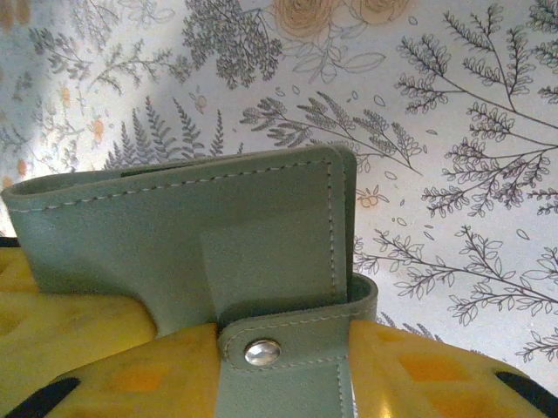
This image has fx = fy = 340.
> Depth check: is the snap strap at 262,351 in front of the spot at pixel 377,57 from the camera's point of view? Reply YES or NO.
YES.
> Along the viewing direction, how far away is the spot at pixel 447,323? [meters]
0.165 meters.
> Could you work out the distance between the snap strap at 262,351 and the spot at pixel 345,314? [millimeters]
23 millimeters.
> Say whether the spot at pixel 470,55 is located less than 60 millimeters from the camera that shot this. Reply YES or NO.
NO.
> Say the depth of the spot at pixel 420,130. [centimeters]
15.8 centimeters.
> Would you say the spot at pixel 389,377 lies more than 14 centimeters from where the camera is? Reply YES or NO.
NO.
